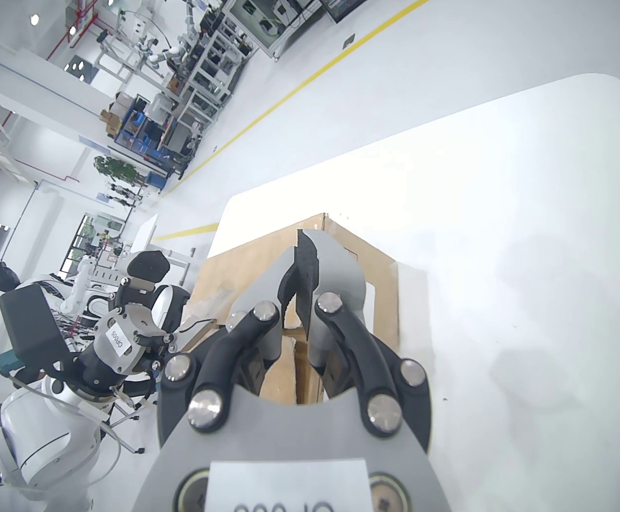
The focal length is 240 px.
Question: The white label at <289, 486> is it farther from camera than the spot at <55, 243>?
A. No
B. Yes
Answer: A. No

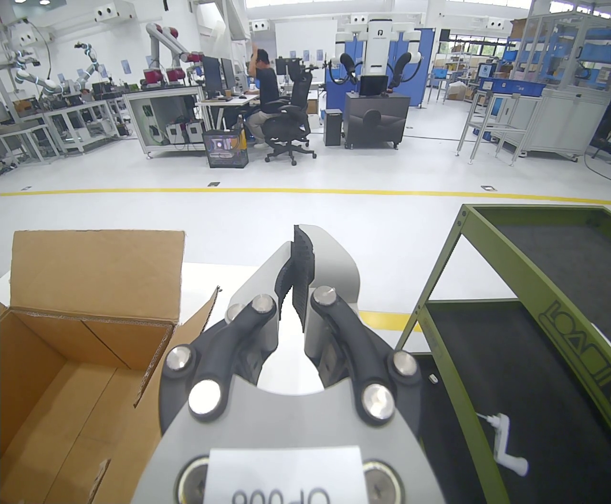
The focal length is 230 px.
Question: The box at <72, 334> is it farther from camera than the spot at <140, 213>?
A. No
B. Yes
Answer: A. No

